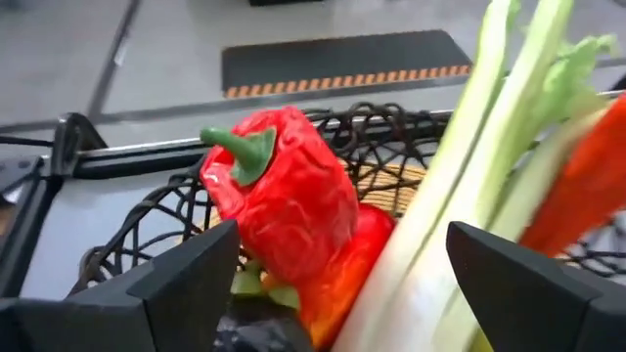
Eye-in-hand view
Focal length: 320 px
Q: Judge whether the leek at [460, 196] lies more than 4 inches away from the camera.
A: Yes.
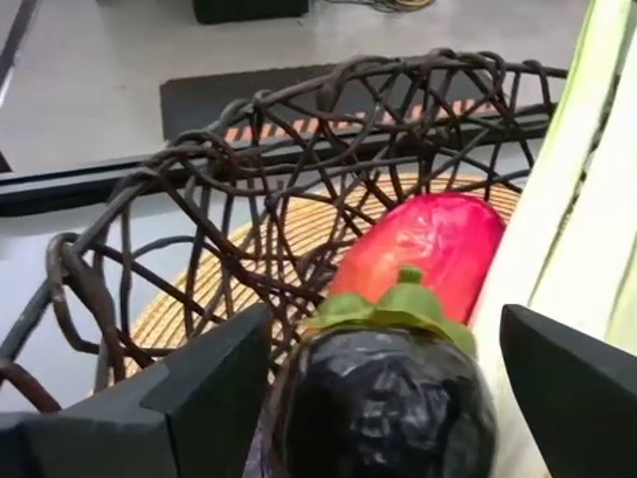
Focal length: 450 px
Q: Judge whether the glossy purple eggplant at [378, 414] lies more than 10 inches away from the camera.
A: No.
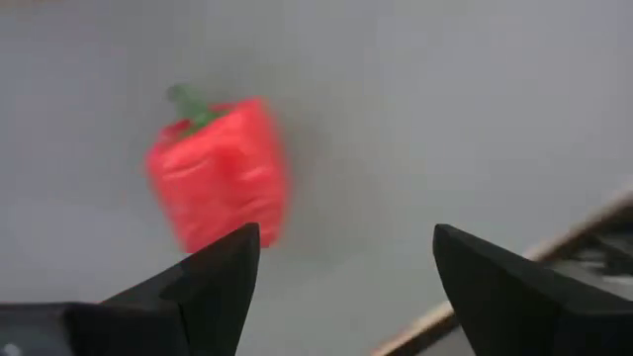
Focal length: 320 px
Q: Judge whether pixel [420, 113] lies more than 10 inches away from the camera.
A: No.
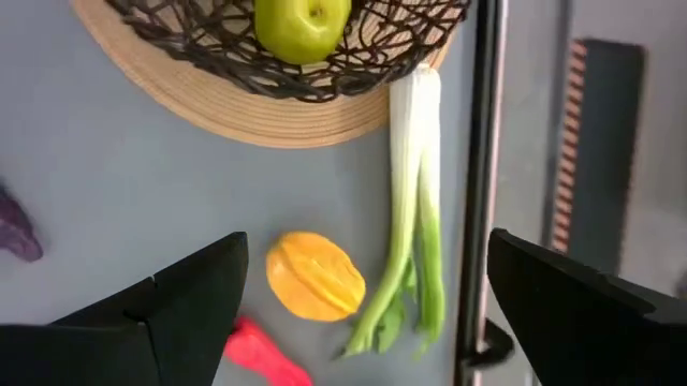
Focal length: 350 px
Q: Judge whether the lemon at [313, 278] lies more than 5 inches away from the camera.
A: Yes.
